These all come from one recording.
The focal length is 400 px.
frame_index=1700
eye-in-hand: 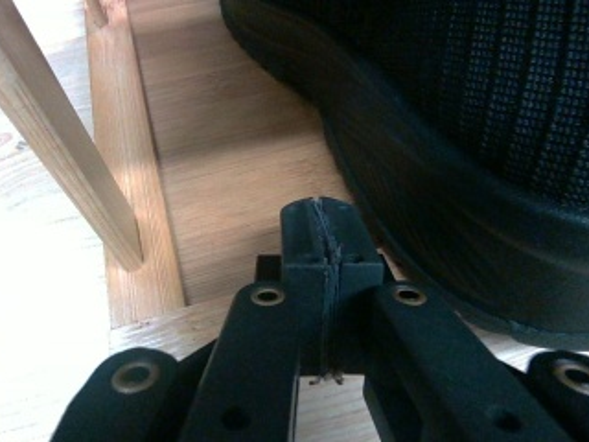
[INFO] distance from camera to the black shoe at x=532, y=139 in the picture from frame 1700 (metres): 0.070
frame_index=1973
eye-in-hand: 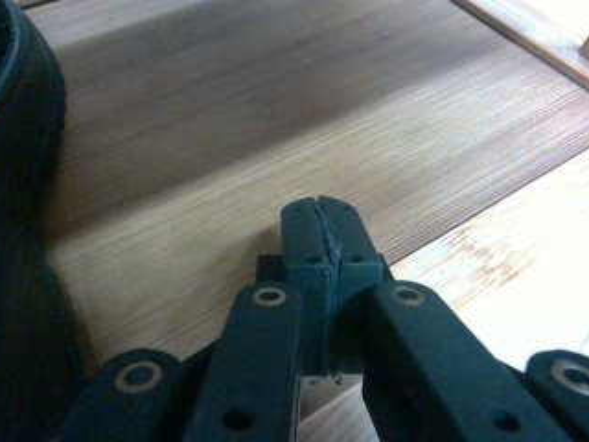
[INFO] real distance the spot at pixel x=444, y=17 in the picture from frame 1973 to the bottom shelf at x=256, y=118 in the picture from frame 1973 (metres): 0.105
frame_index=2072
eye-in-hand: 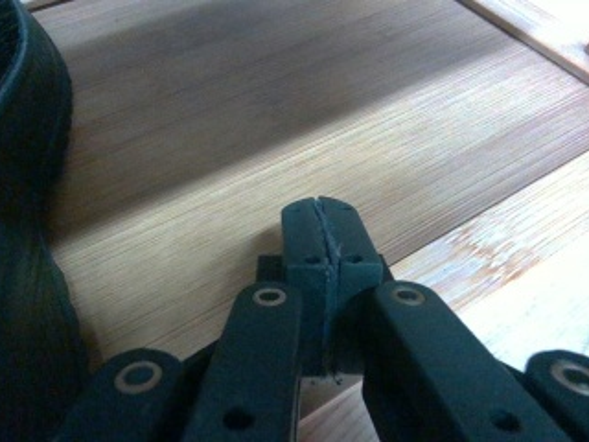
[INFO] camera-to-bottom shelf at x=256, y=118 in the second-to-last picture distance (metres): 0.146
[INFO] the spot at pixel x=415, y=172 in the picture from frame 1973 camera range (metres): 0.134
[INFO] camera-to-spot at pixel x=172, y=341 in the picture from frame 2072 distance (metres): 0.102
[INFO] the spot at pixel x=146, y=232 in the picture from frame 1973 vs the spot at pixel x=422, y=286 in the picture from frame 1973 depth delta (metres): 0.045
